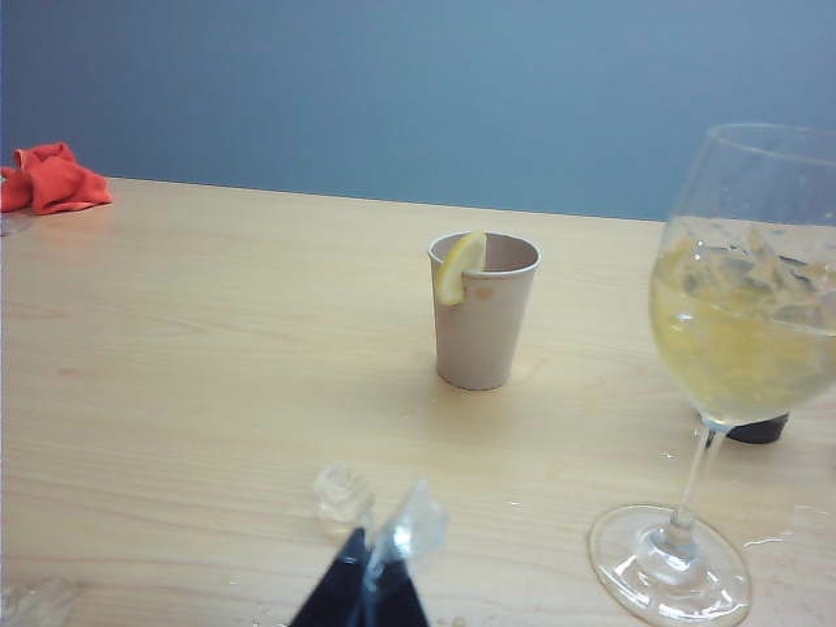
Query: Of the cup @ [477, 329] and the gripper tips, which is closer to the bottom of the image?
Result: the gripper tips
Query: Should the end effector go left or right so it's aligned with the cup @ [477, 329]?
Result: right
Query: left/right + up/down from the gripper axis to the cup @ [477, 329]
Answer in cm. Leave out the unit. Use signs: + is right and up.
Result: [3.8, -11.4]
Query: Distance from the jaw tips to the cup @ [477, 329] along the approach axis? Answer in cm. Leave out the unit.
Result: 26.4
